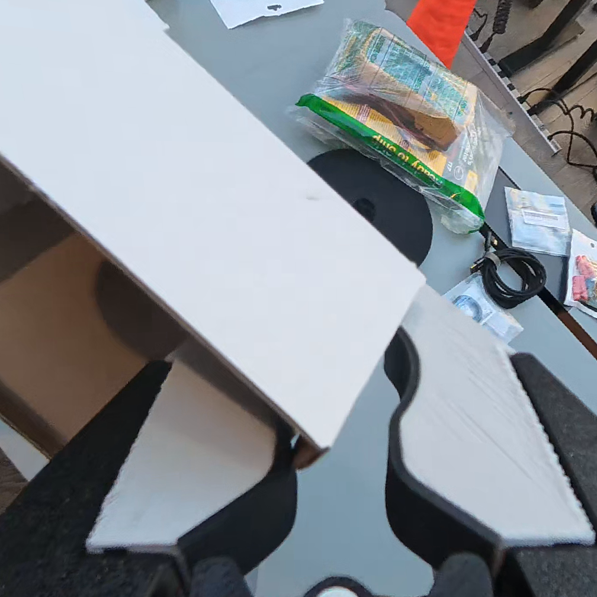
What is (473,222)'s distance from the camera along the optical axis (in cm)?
61.1

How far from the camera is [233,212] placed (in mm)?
93

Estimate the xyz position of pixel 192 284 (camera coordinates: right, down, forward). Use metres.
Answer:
(-0.017, -0.002, 0.082)

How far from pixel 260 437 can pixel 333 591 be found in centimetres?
2.7

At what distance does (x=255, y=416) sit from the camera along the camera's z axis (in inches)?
3.23

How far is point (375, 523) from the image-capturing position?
485mm

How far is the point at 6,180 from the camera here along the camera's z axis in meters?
0.22

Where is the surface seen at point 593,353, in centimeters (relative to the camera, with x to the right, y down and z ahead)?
(40.6, 7.5, 61.9)

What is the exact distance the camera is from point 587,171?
1805mm

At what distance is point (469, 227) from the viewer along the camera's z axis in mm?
618

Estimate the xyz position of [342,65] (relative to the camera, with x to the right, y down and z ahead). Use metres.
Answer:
(0.057, -0.289, 0.597)

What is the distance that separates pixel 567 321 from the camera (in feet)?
2.06

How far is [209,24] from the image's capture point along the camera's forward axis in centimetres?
67.9
